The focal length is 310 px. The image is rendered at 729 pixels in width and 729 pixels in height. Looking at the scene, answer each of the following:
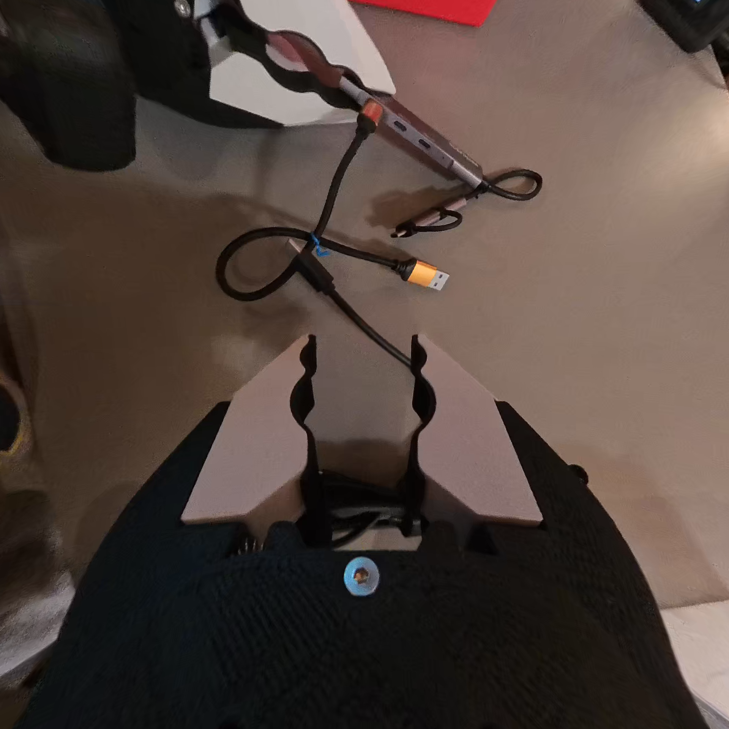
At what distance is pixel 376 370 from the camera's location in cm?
19.7

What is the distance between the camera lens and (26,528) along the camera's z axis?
0.15 m

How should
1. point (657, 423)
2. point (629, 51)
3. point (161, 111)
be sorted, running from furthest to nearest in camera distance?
point (629, 51) > point (657, 423) > point (161, 111)

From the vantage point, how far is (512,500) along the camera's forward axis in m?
0.07

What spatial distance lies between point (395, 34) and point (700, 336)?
0.33 m

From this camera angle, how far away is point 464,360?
20.8 centimetres

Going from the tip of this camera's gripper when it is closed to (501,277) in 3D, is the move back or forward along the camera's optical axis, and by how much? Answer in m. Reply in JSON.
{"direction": "forward", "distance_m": 0.066}

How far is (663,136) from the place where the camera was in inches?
10.27

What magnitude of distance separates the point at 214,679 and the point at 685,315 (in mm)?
355

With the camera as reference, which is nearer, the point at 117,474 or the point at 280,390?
the point at 280,390

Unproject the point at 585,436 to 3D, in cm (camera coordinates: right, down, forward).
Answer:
(15.8, 5.2, 21.9)

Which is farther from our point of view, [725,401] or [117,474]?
[725,401]

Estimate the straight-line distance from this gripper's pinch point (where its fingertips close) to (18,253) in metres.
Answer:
0.20

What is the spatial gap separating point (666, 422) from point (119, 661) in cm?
32.5

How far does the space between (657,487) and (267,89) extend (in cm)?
36.2

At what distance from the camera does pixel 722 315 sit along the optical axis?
9.95 inches

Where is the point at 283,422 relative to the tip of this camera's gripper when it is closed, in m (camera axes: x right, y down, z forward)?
(-0.023, 0.030, -0.067)

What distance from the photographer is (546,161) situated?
0.24m

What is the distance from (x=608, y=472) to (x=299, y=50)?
0.34 meters

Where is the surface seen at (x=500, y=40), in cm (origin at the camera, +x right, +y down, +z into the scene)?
(10.7, -25.4, 24.0)

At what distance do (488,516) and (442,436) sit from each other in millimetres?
23

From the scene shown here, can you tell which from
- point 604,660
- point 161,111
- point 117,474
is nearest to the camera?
point 604,660

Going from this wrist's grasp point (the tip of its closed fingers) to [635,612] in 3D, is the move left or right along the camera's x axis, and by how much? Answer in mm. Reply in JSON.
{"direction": "right", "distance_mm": 44}

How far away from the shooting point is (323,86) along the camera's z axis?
0.18 meters

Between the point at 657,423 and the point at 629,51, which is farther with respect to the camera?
the point at 629,51

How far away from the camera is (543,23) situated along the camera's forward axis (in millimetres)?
249

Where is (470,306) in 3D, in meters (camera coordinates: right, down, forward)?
(0.074, -0.040, 0.213)
